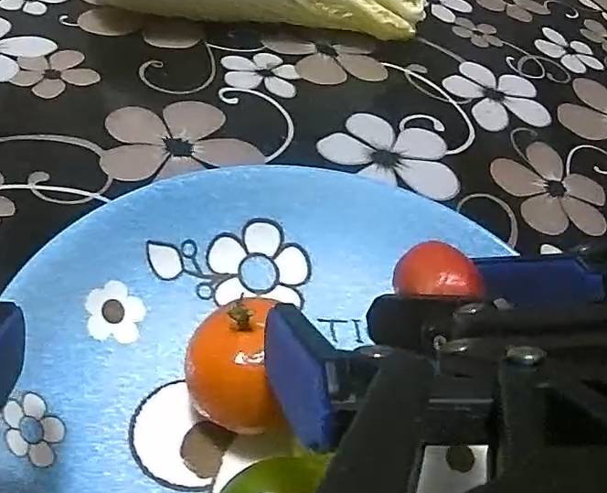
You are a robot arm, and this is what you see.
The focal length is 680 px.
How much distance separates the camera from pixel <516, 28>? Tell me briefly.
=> It's 0.476 m away.
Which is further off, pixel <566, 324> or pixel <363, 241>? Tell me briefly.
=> Pixel <363, 241> is deeper.
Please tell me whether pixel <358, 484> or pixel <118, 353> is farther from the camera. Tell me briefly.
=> I think pixel <118, 353>.
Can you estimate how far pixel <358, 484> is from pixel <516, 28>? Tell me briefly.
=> Approximately 0.469 m.
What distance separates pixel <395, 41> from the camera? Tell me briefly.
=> Close to 0.418 m.
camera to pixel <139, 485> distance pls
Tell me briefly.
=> The depth is 0.189 m.
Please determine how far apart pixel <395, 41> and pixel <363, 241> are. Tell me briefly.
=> I get 0.205 m.
